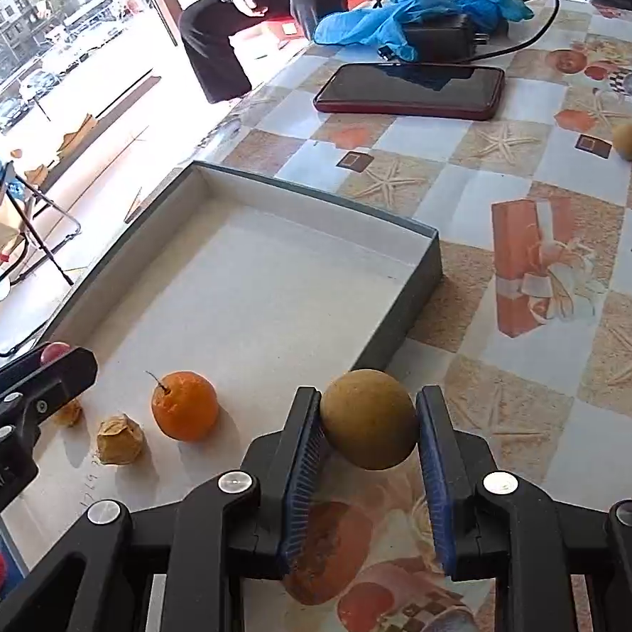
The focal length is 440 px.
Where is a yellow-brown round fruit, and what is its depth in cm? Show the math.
Pixel: (366, 409)
Edge pixels: (325, 432), (413, 407)
Size in the image = sqrt((413 - 325)**2 + (432 - 407)**2) = 91 px
Physical size ~ 2.3 cm
Distance from the camera = focal length * physical size / size in the image = 440 * 2.3 / 91 = 11.1 cm
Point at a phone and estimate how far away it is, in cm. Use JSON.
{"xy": [454, 91], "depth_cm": 33.3}
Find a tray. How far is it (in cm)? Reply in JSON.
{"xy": [268, 287], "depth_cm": 26.3}
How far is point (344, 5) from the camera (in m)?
1.044
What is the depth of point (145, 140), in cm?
162.8
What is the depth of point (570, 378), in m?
0.192
